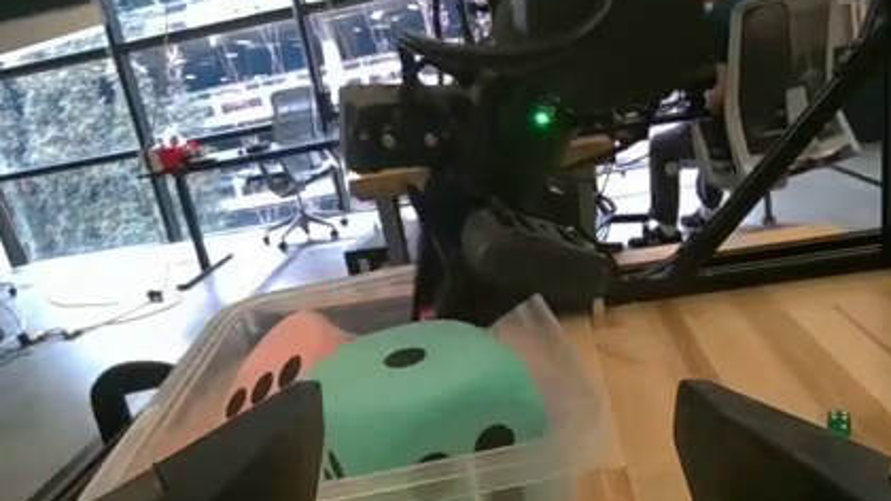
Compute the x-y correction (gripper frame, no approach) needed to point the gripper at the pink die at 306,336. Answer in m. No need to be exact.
0.08 to the left, 0.08 down
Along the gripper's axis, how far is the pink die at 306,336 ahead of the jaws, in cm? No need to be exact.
20
